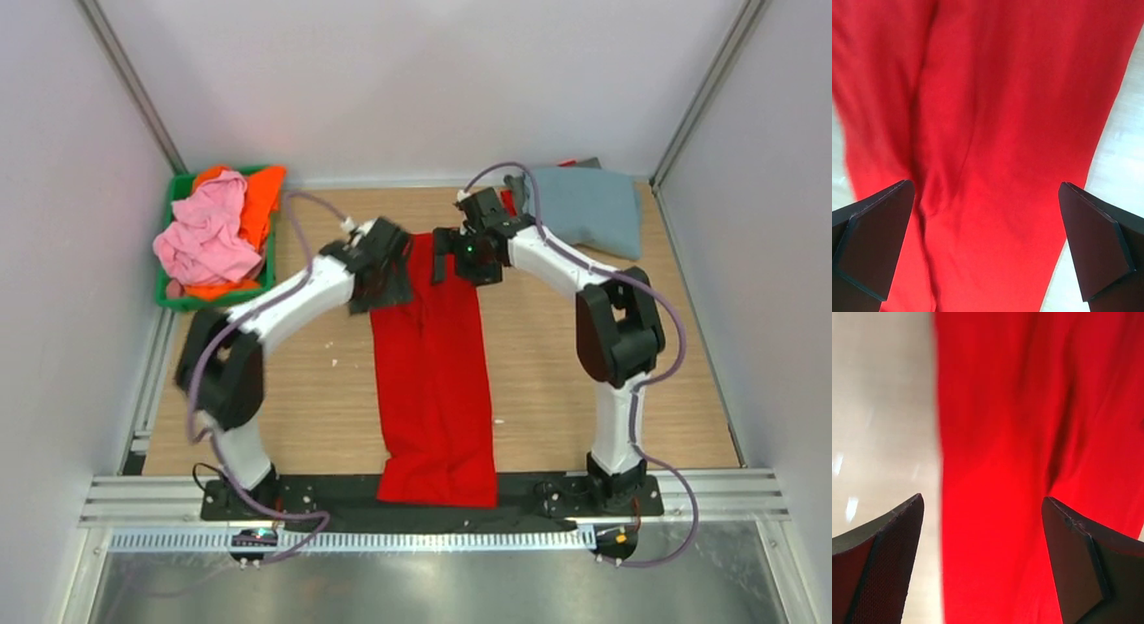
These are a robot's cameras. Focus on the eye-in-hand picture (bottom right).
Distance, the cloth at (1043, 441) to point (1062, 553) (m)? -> 0.133 meters or so.
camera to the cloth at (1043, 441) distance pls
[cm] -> It's roughly 22.7 centimeters from the lens.
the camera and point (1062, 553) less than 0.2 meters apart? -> yep
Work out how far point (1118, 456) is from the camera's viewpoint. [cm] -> Looks like 24.4 centimeters.
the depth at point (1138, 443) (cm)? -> 24.3 centimeters, roughly.
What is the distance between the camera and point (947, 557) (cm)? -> Looks like 26.6 centimeters.
